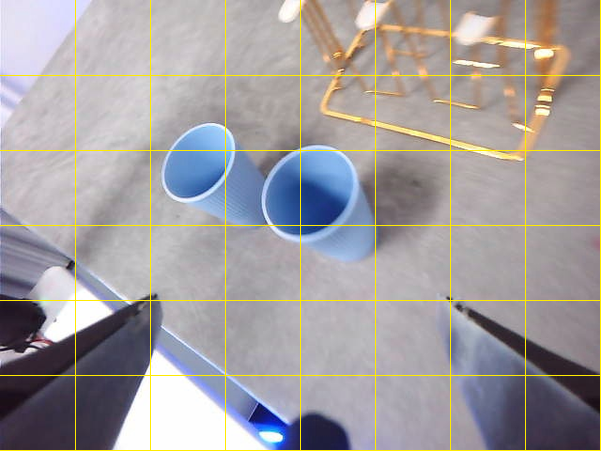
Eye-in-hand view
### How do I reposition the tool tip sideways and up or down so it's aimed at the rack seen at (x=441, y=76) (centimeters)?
right 14.2 centimetres, up 5.5 centimetres

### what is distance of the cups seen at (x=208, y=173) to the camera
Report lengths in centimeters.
46.1 centimetres

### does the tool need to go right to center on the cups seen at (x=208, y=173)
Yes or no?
no

